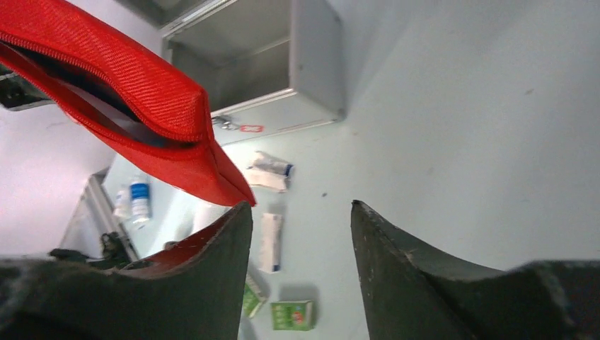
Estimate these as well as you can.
Operator: For this image, determine the depth of the point at (436,166). Report lengths in cm. Roughly is fine. Digits only.
Robot: 34
Operator: Please compare the point at (504,163) and the point at (114,207) and say which is nearer to the camera.
Robot: point at (504,163)
Operator: Tell me how far into the scene the point at (405,164) sits, measured from the camera. Report lengths in cm. Roughly is fine. Digits only.
Robot: 36
Operator: Checking: how far is the point at (108,237) from my camera right now (cm)? Roughly is fine. Digits only.
Robot: 68
Operator: From where the camera sits, does the point at (270,309) lie nearer than the point at (480,210)? (Y/N)
Robot: N
